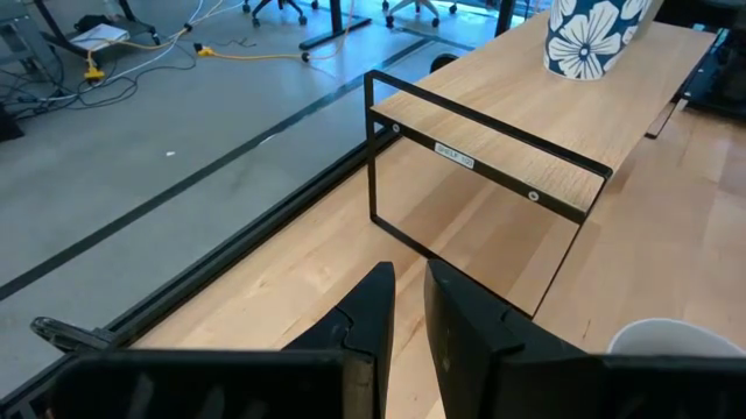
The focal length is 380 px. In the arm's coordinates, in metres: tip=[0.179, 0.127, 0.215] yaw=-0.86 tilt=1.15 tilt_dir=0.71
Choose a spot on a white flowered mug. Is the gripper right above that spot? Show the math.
White flowered mug: at (589, 28)
Where the gripper would land: below the picture
Gap right in the picture ≈ 0.180 m
Gap up in the picture ≈ 0.292 m
Picture right, in the arm's axes = (cos(yaw), sin(yaw)) = (cos(-0.86), sin(-0.86)) = (0.652, -0.758)
Picture up, in the arm's axes = (-sin(yaw), cos(yaw)) = (0.758, 0.652)
Move = gap right · picture right + gap up · picture up = 0.180 · (0.652, -0.758) + 0.292 · (0.758, 0.652) = (0.339, 0.054) m
Goal = tip + move = (0.179, 0.127) + (0.339, 0.054) = (0.518, 0.181) m
Distance to move = √(0.339² + 0.054²) = 0.343 m
Lined up (within 0.02 m)? 0.343 ≥ 0.02, so no
